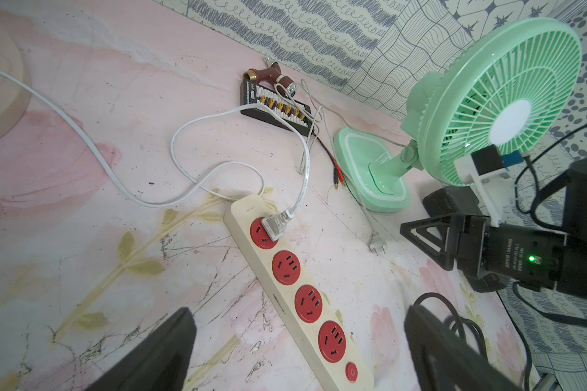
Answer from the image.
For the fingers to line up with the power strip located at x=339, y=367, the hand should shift 4 centimetres to the right.
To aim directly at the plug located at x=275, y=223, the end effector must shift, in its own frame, down.
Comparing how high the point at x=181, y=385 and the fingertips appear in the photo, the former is lower.
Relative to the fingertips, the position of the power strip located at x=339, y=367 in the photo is lower.
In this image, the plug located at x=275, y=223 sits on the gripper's left.
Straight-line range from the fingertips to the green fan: 34 centimetres.
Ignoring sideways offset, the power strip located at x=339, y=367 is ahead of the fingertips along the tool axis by 7 centimetres.
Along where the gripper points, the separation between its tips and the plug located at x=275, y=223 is 15 centimetres.
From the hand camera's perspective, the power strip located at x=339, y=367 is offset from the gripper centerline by 18 centimetres down.
